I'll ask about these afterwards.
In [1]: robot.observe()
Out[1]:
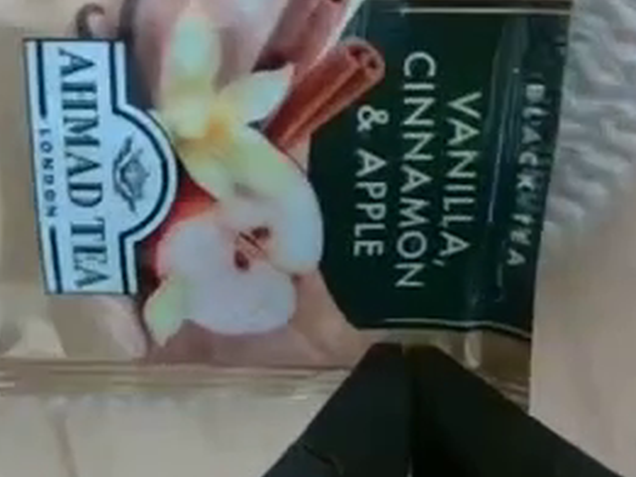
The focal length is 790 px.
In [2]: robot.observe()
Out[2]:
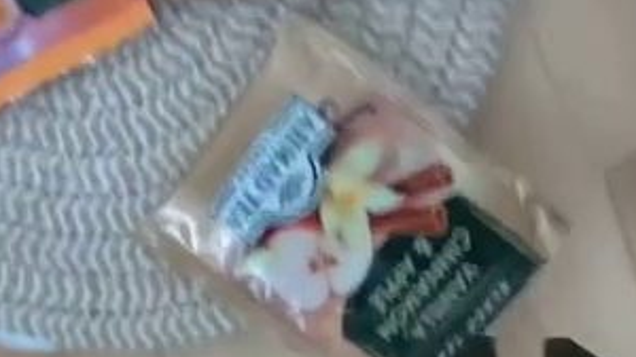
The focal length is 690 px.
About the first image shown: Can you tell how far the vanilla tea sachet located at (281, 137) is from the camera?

Approximately 9.9cm.

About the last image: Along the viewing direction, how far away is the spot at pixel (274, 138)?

Around 15.7cm.

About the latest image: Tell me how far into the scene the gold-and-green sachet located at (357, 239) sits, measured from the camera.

Maybe 15.5cm.

